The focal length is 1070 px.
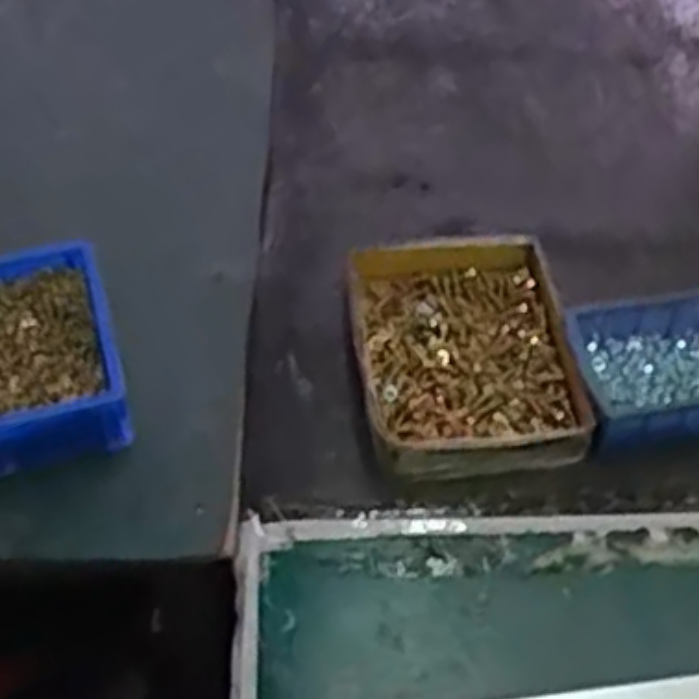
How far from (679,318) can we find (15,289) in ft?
1.476

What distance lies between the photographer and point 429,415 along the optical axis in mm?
693

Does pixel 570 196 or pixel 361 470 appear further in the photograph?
pixel 570 196

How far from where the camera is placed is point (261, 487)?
2.234 ft

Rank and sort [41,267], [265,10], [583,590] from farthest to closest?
[265,10] > [41,267] > [583,590]

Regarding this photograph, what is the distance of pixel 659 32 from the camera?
3.434ft

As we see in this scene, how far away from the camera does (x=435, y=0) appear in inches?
42.41

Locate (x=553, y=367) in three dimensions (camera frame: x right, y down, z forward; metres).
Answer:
(0.140, 0.012, 0.721)

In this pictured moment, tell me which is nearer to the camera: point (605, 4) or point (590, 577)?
point (590, 577)

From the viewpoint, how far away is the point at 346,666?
60.0 cm

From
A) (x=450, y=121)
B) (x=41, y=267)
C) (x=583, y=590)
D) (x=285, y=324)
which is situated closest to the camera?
(x=583, y=590)

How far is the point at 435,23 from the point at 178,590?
0.604m

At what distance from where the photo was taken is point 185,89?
95.1 cm

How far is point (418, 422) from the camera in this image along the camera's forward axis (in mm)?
689

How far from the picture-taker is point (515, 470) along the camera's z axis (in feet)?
2.206

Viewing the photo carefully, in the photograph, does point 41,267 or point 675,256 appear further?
point 675,256

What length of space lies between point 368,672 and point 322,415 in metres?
0.181

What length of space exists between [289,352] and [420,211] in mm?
171

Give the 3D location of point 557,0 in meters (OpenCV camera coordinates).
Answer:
(0.216, -0.361, 1.093)

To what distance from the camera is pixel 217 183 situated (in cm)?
100.0

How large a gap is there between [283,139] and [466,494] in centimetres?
40.3

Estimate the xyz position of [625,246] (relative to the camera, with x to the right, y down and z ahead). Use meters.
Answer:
(0.219, -0.082, 0.829)

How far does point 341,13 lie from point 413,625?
2.222 ft
